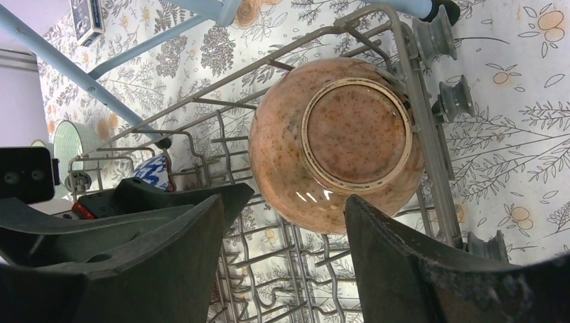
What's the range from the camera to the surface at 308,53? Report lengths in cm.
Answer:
30.1 centimetres
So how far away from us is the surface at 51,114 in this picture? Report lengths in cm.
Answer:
66.0 centimetres
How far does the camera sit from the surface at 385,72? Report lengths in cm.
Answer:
19.6 centimetres
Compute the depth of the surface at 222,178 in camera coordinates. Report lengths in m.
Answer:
0.378 metres
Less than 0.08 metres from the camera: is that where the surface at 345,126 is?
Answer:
no
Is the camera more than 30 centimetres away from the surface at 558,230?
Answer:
no
